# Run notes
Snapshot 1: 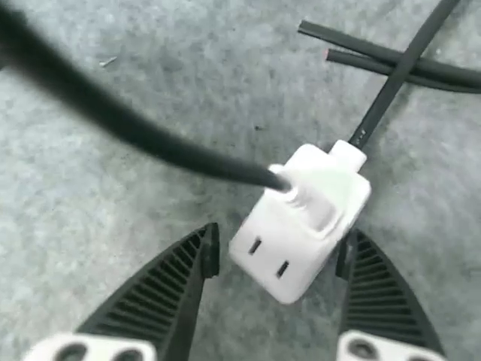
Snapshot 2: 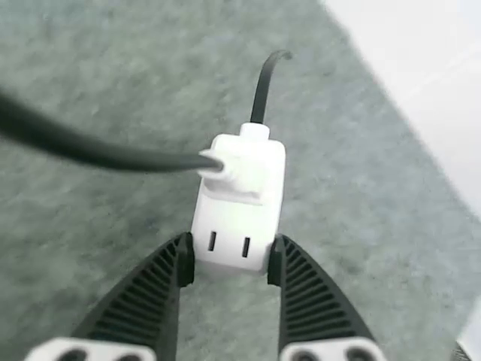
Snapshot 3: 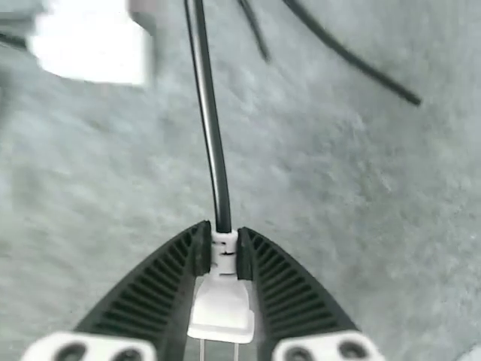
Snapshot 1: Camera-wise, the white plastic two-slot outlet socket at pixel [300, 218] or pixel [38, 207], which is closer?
white plastic two-slot outlet socket at pixel [300, 218]
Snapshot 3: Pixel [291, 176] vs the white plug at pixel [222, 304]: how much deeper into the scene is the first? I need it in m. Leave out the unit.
0.092
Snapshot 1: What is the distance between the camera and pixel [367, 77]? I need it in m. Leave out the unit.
0.133
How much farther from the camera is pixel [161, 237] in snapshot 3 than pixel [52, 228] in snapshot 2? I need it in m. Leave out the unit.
0.052
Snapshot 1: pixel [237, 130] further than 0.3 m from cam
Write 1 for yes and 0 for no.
0
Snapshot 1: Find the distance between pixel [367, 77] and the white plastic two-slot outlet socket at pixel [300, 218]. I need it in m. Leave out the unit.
0.063
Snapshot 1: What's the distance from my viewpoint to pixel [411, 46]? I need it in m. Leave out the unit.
0.125
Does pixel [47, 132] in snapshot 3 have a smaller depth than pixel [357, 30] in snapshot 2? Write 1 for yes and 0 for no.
1
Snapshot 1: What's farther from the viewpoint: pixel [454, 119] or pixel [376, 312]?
pixel [454, 119]
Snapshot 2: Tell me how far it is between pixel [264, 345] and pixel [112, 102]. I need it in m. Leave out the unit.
0.168
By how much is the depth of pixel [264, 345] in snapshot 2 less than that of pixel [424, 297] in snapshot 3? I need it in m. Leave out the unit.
0.051
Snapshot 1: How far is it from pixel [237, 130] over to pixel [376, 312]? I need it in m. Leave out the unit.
0.093
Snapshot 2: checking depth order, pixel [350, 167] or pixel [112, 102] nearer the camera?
pixel [112, 102]
